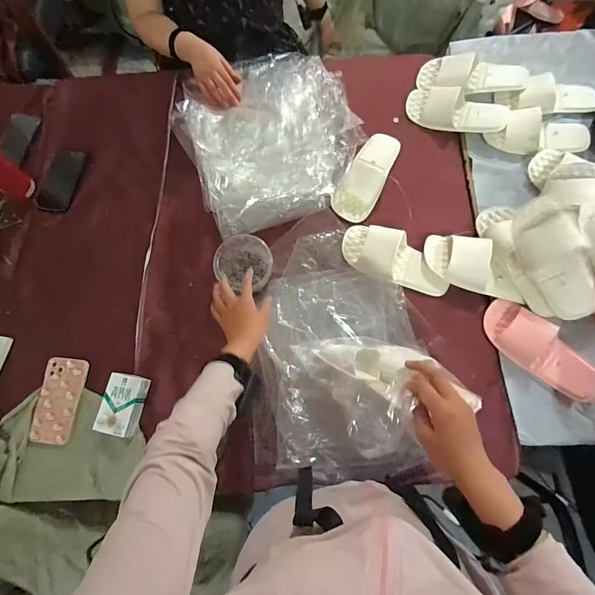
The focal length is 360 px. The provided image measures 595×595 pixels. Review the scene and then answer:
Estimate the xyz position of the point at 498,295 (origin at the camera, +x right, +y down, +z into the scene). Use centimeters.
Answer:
(39.6, -0.4, 70.2)

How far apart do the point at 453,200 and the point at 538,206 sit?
16.9cm

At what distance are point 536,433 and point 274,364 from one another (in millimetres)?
511

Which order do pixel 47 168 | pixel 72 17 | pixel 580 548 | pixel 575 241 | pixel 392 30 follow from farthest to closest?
pixel 72 17 > pixel 392 30 > pixel 47 168 > pixel 580 548 > pixel 575 241

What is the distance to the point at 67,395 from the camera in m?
0.692

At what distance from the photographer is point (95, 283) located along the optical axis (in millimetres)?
797

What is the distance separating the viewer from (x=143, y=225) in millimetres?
830

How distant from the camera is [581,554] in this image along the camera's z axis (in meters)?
0.724

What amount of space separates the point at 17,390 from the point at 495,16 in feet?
4.945

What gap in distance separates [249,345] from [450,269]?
431 millimetres

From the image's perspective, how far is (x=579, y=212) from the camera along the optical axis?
649mm

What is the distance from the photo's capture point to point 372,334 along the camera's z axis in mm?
715

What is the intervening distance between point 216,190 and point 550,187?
2.252ft

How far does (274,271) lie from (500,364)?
490 millimetres

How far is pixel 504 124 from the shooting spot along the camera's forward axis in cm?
77.1

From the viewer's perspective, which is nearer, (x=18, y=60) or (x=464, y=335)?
(x=464, y=335)

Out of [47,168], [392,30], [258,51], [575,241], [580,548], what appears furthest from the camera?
[392,30]

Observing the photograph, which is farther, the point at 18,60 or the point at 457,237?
the point at 18,60

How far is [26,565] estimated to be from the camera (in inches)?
31.64

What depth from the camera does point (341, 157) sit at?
0.765 metres

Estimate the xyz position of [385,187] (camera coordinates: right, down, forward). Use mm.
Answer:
(193, -239, 777)

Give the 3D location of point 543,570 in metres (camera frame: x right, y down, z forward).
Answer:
(0.225, 0.250, 0.327)

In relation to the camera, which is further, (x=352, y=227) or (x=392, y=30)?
(x=392, y=30)
